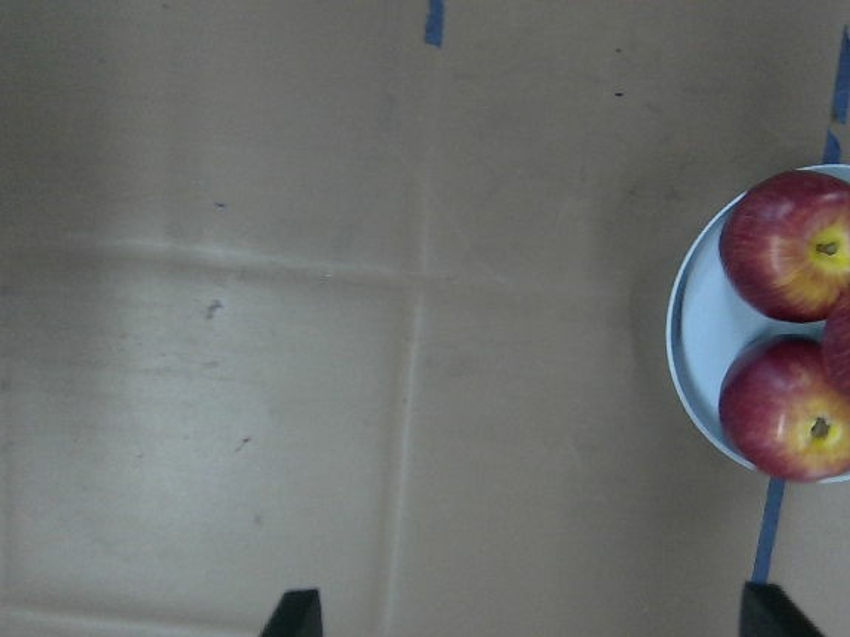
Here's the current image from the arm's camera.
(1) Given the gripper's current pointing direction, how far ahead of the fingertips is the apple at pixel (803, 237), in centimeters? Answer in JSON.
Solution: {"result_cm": 18.6}
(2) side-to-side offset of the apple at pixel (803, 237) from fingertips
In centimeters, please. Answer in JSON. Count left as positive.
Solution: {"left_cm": -14.6}
